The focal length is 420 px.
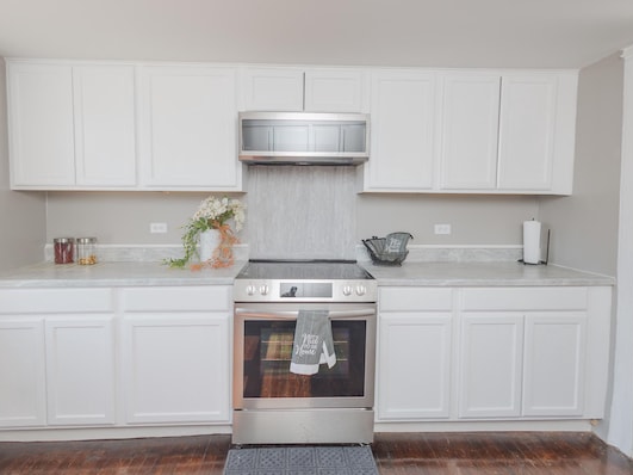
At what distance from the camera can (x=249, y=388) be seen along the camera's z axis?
7.67 feet

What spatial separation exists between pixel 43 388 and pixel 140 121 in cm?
165

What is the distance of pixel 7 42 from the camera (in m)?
2.23

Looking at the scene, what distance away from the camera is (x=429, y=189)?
2.80 m

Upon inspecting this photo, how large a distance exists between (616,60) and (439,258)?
5.11 ft

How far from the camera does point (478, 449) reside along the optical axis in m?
2.44

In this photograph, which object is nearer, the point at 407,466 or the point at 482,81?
the point at 407,466

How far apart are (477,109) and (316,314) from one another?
1.69 metres

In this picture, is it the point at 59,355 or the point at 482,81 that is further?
the point at 482,81

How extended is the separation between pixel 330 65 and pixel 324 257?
50.6 inches

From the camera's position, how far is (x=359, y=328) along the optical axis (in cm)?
237

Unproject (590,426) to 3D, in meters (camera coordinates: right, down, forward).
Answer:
(1.66, 1.15, 2.65)

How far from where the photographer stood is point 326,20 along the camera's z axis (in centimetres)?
202

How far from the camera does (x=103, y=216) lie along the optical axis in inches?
115

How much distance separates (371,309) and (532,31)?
5.41 feet

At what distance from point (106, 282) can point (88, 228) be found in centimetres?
84

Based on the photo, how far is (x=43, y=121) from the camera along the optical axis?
8.28ft

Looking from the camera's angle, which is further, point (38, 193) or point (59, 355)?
point (38, 193)

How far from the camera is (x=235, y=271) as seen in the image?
257 cm

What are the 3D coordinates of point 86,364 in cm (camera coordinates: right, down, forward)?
(-128, 71, 229)

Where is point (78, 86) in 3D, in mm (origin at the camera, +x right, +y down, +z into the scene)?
(-1472, -930, 2528)
